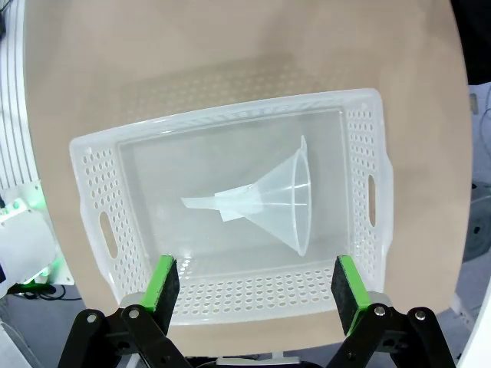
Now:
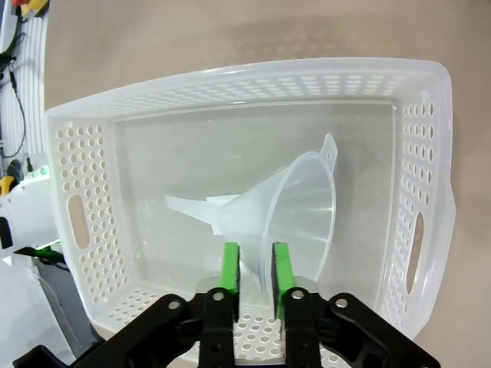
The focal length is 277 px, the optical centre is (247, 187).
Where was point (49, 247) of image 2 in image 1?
[34, 280]
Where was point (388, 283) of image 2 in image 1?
[354, 229]
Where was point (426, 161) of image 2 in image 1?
[369, 144]
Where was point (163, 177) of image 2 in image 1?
[173, 184]
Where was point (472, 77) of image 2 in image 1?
[391, 83]
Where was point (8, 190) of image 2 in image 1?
out of view
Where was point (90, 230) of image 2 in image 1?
[117, 241]
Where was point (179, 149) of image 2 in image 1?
[186, 160]
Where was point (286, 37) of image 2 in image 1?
[263, 69]
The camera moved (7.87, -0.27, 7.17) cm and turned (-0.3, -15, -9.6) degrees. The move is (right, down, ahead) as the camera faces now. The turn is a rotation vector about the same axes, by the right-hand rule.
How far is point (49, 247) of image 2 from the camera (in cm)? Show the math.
Match in image 1: (34, 280)
Lens distortion: too large to triangulate
Depth ≈ 50.8 cm
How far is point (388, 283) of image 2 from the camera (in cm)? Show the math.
Match in image 1: (354, 229)
Lens distortion: too large to triangulate
Depth ≈ 20.1 cm
